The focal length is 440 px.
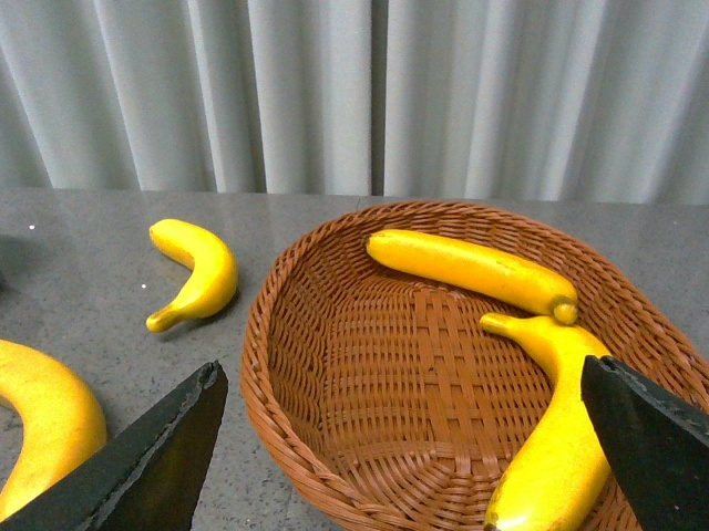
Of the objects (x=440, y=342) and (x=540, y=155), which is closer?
(x=440, y=342)

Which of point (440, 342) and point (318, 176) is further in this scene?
point (318, 176)

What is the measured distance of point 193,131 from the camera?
2.117 feet

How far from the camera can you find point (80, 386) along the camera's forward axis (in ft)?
0.876

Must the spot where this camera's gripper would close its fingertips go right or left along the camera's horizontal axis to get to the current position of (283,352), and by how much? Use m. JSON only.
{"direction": "left", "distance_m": 0.053}

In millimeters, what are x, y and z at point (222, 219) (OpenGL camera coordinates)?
(-171, 66, -566)

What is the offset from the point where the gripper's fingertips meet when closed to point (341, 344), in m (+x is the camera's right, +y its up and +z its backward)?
(-0.018, -0.033, -0.234)

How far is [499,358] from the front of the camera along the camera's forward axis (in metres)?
0.320

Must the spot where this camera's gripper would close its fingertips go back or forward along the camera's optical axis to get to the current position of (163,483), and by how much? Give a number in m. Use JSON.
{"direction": "back", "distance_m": 0.021}

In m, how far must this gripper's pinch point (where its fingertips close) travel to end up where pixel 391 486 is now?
0.164

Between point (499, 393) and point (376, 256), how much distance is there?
0.163 meters

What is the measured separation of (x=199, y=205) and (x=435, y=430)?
1.545 feet

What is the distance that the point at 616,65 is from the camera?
55.3 cm

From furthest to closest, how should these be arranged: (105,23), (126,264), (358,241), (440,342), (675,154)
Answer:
(675,154)
(105,23)
(126,264)
(358,241)
(440,342)

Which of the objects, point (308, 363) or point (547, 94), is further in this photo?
point (547, 94)

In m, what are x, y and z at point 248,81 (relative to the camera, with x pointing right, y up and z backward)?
(-0.146, 0.260, -0.601)

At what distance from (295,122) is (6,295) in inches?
15.48

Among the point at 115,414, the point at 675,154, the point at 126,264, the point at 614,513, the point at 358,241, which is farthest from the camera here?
the point at 675,154

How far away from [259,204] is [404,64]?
0.864 feet

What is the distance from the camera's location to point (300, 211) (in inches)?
23.10

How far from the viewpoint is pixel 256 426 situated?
20.0cm

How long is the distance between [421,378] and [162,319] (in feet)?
0.669

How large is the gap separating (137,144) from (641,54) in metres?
0.677

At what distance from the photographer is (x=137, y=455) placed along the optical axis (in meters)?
0.074

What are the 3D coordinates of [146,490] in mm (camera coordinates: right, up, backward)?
(-36, -38, -75)

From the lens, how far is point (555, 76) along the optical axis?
562 mm

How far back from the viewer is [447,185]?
658 millimetres
